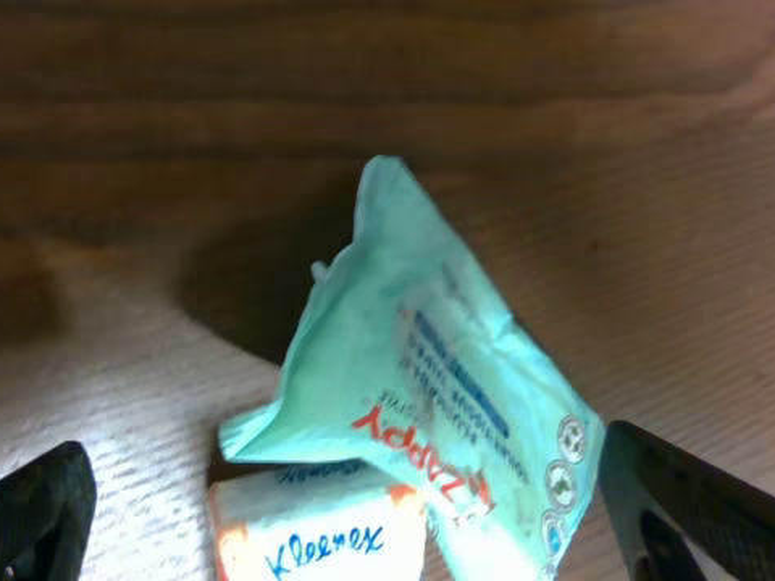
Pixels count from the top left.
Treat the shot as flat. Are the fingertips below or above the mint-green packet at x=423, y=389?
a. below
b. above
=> a. below
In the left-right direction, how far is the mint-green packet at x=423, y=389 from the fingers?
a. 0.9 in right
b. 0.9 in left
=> a. 0.9 in right
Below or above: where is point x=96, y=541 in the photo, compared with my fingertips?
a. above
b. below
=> b. below
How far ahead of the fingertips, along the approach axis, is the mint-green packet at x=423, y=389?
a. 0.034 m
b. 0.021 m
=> a. 0.034 m
